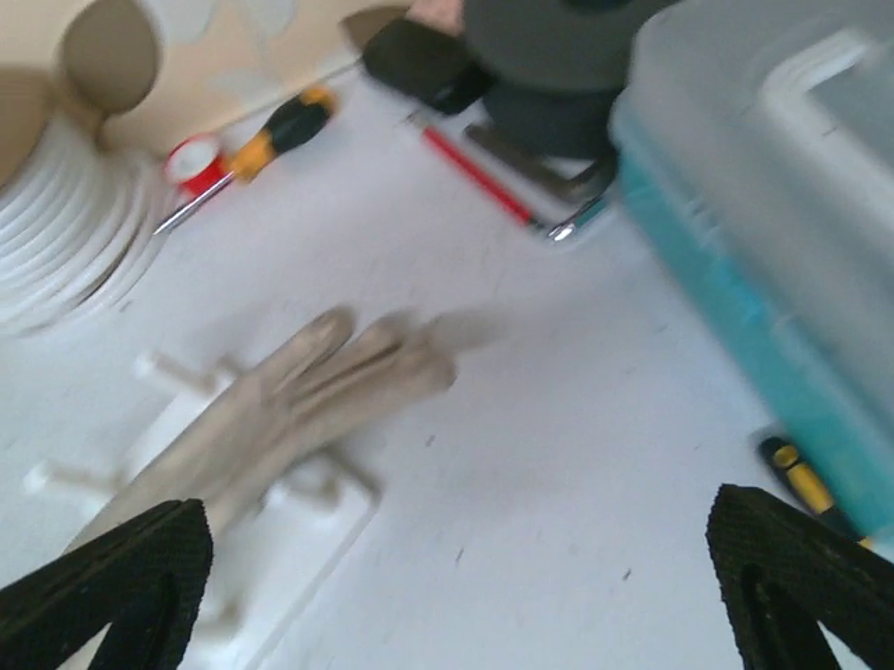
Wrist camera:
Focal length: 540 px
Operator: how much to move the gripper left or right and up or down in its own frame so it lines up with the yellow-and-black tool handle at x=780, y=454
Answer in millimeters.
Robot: 166 mm right and 104 mm down
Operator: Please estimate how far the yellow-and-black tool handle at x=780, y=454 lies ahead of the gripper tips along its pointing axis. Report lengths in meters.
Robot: ~0.146 m
